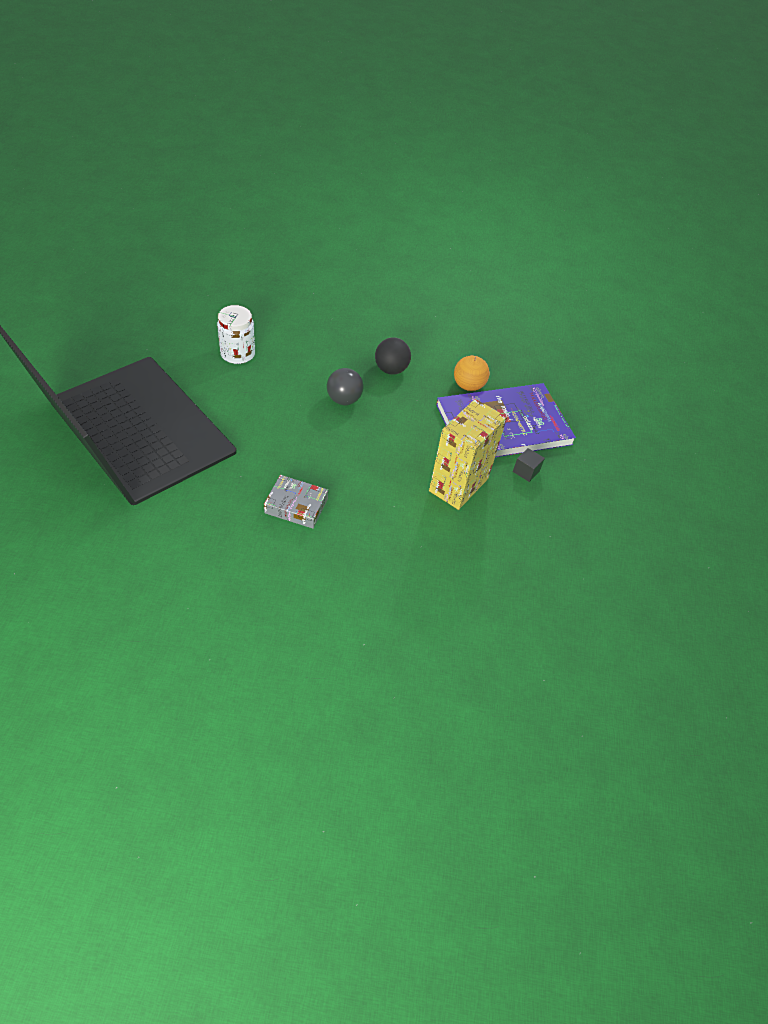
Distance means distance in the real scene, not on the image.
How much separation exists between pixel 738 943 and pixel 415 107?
2.285 meters

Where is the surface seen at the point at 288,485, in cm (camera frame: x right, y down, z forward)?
(-16.6, -4.6, 129.4)

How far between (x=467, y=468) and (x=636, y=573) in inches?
13.61

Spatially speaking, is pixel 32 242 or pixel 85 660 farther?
pixel 32 242

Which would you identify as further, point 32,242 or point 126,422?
point 32,242

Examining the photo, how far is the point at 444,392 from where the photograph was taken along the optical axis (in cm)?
151.8

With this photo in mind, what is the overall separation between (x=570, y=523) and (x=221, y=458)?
638mm

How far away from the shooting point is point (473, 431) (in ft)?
4.028

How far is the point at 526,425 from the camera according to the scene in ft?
4.759

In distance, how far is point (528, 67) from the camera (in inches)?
101.43

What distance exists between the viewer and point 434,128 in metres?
2.231

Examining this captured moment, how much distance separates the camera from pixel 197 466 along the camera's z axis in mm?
1322

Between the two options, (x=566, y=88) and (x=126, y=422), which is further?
(x=566, y=88)

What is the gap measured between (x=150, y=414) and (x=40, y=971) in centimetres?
89.0

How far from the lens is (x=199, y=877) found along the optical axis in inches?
36.55

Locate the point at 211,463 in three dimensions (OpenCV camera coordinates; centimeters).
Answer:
(-30.9, -8.7, 133.2)

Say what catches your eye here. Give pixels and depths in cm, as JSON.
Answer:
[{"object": "ball", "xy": [392, 356], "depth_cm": 148.0}, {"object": "box", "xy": [296, 501], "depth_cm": 127.4}]

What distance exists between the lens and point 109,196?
6.063 ft
